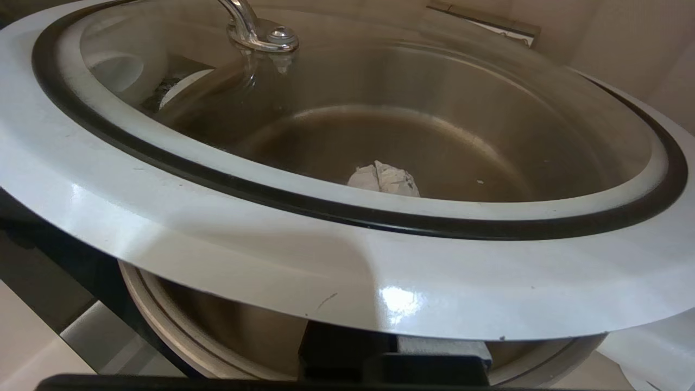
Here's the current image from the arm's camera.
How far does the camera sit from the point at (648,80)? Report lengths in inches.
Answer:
Depth: 13 in.
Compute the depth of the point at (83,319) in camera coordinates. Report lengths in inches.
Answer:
It's roughly 11 in from the lens.
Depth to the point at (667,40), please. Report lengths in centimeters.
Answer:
The depth is 30 cm.
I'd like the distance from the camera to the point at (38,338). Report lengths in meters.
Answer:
0.27 m from the camera.
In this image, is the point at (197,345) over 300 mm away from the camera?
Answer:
no
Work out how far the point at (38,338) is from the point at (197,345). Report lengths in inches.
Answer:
9 in
